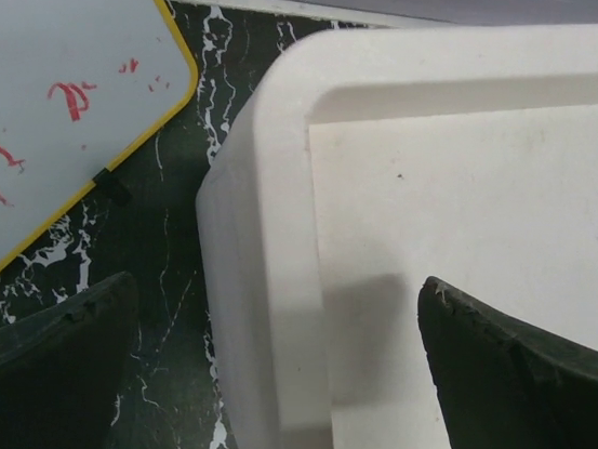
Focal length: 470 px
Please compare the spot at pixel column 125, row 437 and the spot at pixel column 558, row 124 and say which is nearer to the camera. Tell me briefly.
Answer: The spot at pixel column 558, row 124.
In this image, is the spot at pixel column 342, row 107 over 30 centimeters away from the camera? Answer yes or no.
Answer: No.
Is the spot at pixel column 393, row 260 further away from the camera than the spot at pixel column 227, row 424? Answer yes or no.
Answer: No.
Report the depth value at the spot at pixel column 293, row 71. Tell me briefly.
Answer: Maybe 11.3 centimeters.
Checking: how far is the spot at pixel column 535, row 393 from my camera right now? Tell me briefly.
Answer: It's about 8.0 centimeters away.
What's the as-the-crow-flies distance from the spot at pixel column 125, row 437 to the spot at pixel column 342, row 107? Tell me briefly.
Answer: The distance is about 33.9 centimeters.
